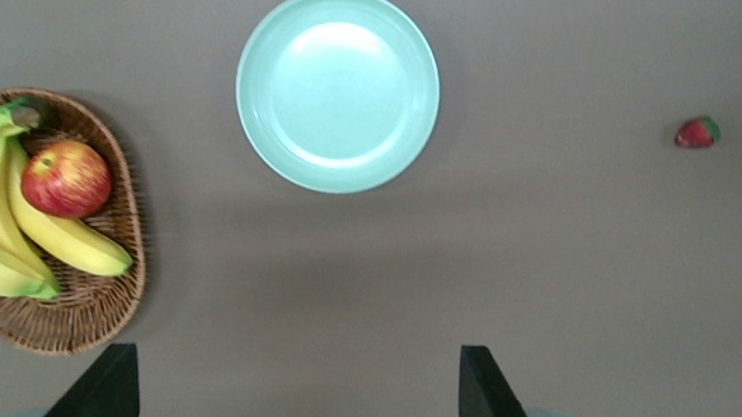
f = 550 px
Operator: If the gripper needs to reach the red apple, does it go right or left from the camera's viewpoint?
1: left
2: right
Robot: 1
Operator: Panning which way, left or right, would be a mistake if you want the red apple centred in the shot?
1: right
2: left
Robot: 1
